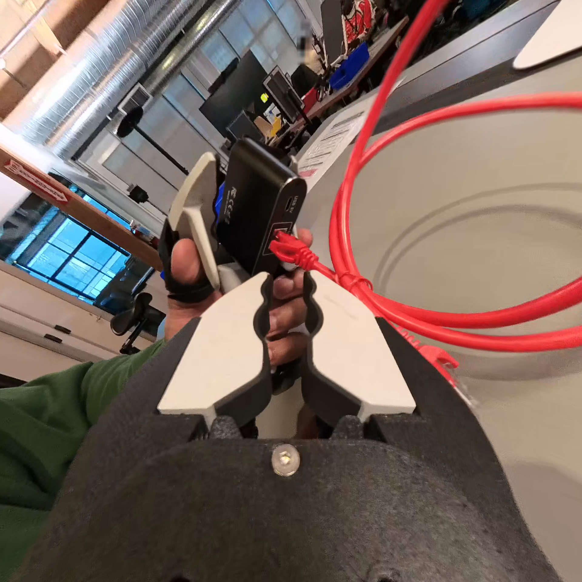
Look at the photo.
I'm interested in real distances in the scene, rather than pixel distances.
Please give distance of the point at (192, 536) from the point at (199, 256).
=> About 14.0 centimetres.
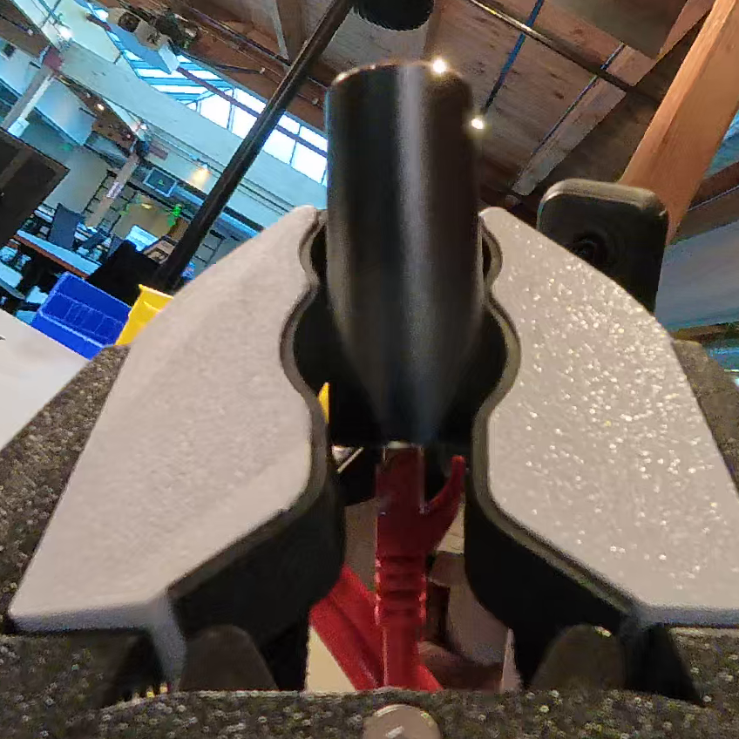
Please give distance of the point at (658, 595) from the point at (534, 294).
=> About 4.7 centimetres.
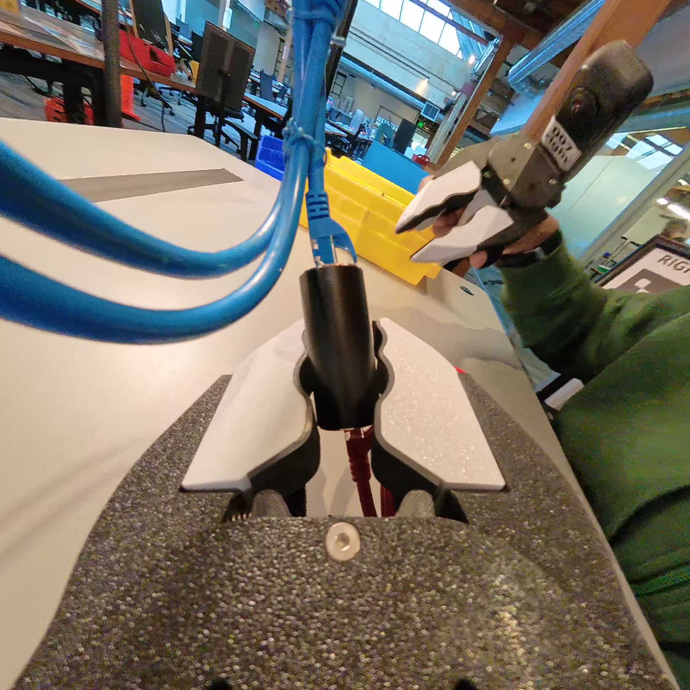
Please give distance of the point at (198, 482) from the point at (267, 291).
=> About 4.7 centimetres.
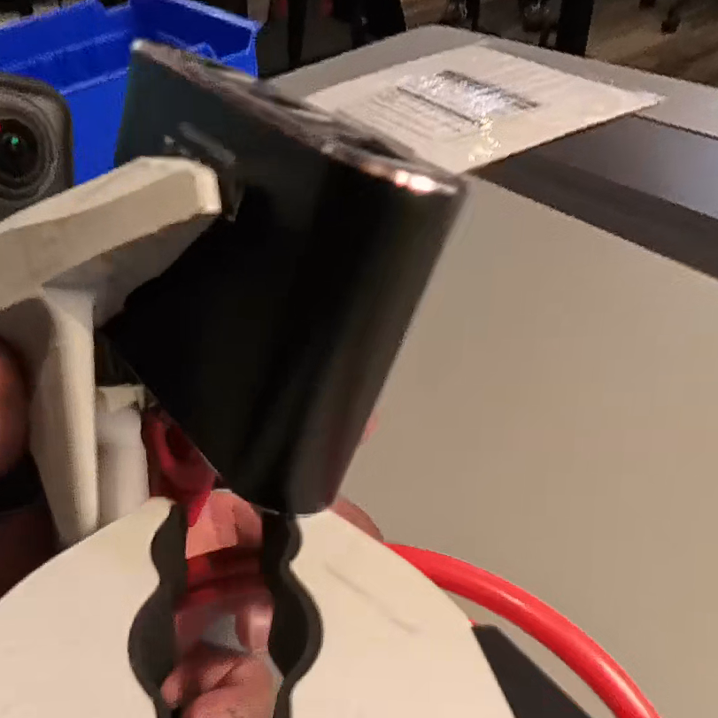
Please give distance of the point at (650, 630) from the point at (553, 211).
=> About 29.9 centimetres.
